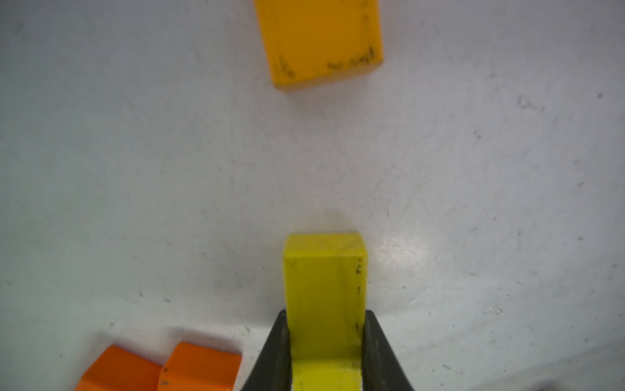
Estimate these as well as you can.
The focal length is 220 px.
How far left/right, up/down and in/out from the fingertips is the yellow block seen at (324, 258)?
0.0 in to the right / 1.6 in up / 0.3 in back
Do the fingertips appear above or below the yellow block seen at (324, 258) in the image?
below
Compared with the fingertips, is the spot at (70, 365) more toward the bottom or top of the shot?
bottom
